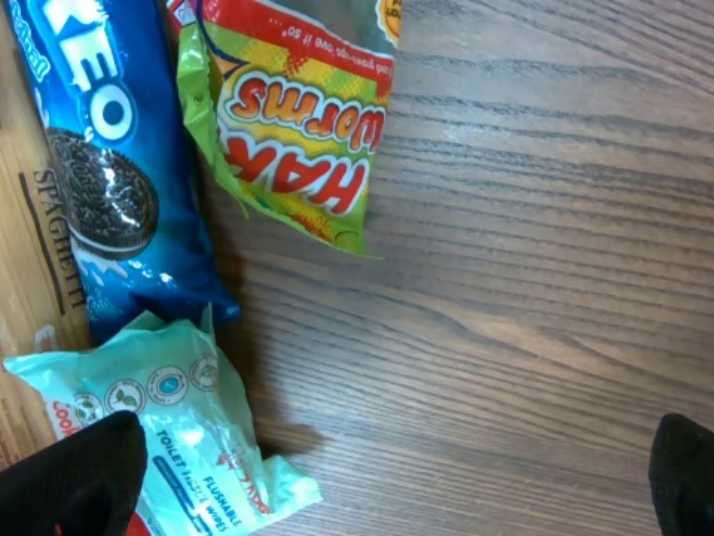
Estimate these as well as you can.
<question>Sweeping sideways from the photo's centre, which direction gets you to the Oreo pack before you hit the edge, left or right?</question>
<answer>left</answer>
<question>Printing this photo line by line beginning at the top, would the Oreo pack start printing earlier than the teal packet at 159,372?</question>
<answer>yes</answer>
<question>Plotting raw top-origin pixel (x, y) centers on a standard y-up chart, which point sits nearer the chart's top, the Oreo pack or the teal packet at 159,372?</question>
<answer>the teal packet</answer>
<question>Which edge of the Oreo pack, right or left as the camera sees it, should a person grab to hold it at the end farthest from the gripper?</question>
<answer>left</answer>
